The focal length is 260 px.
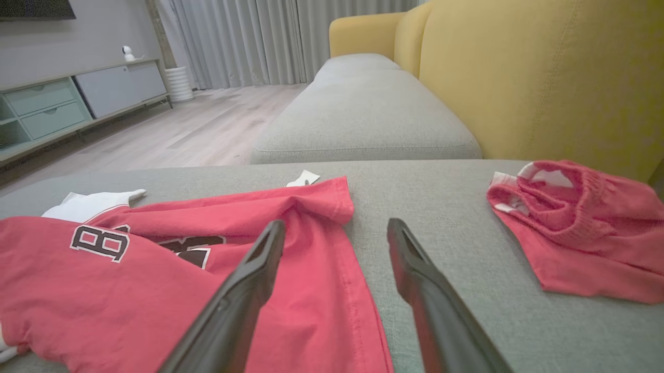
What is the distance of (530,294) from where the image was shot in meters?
0.185

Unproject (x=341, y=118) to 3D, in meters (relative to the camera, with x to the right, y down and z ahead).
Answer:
(0.023, -0.223, 0.641)

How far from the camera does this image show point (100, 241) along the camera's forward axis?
0.728 feet

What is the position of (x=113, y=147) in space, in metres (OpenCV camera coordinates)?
(-1.559, -0.426, 1.771)

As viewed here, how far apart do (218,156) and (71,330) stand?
142.4 centimetres

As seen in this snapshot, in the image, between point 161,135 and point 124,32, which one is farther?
point 124,32

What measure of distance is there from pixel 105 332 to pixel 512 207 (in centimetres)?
35.5

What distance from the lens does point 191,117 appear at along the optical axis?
7.534 ft

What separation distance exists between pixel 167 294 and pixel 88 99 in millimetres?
2498

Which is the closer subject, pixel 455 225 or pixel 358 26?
pixel 455 225

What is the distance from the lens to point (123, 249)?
215 millimetres

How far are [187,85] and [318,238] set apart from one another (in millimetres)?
3495

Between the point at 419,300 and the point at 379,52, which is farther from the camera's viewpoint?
the point at 379,52

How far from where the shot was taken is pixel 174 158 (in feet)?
4.865

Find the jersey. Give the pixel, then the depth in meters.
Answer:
(155,280), 0.188 meters

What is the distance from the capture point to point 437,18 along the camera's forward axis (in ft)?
3.435

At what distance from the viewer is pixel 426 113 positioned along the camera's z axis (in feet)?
2.124

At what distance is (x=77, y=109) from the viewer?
5.725 ft
